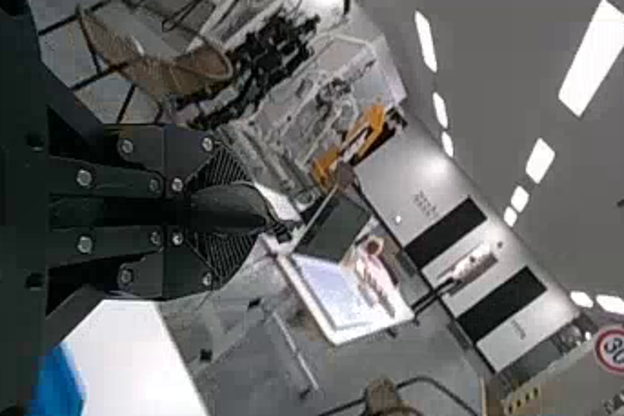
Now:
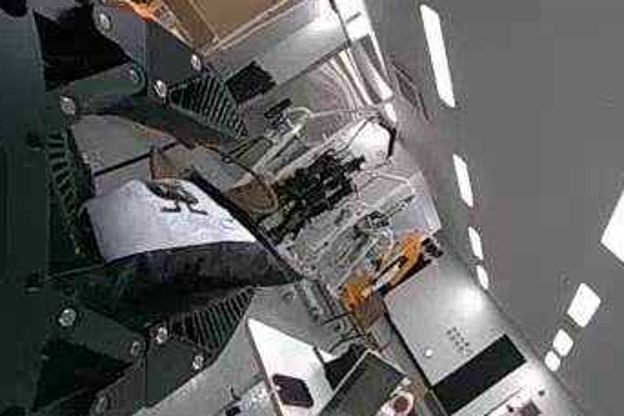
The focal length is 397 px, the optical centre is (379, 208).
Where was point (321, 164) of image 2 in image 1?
[272, 26]
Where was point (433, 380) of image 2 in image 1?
[404, 242]
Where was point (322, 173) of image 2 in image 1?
[275, 37]
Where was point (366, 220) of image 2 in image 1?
[328, 88]
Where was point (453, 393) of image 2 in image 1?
[423, 252]
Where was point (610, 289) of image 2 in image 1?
[564, 141]
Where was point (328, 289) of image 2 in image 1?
[296, 164]
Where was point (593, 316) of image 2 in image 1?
[548, 171]
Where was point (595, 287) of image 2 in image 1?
[550, 141]
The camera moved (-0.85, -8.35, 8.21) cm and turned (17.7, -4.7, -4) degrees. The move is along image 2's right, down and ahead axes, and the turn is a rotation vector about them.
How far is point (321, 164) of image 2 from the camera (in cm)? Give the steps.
In image 1: (272, 26)
Lens distortion: small
With the camera's turn undone = (272, 26) rotated by (-17.7, 4.7, 4) degrees = (322, 156)
Shift in y = 156 − 164 = -8 px, too small to triangulate
Depth ≈ 327.6 cm
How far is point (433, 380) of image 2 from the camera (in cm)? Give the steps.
In image 1: (404, 242)
Lens distortion: small
With the camera's turn undone = (404, 242) rotated by (-17.7, 4.7, 4) degrees = (433, 377)
Shift in y = 377 − 380 = -3 px, too small to triangulate
Depth ≈ 929.3 cm
